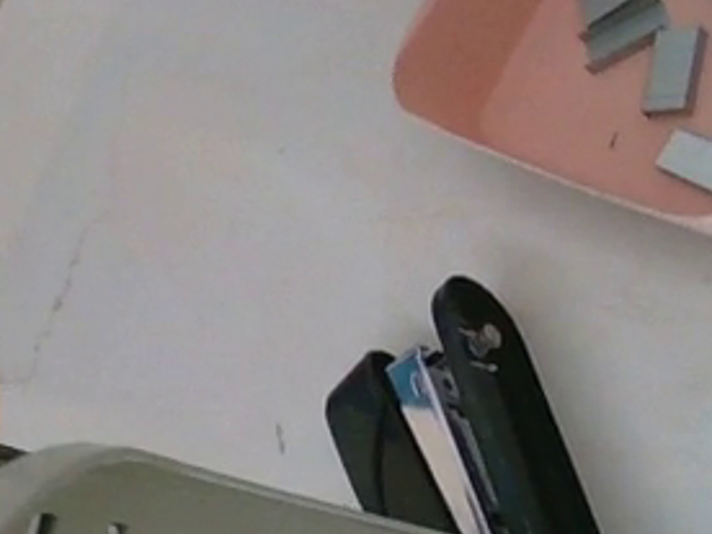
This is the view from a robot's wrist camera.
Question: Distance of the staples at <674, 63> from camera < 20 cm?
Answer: No.

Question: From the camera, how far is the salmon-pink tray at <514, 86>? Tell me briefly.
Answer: It's 35.8 cm away.

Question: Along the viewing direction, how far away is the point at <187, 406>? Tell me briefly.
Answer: Estimated at 41.3 cm.

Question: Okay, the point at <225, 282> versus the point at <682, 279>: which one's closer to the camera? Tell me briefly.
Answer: The point at <682, 279> is nearer.

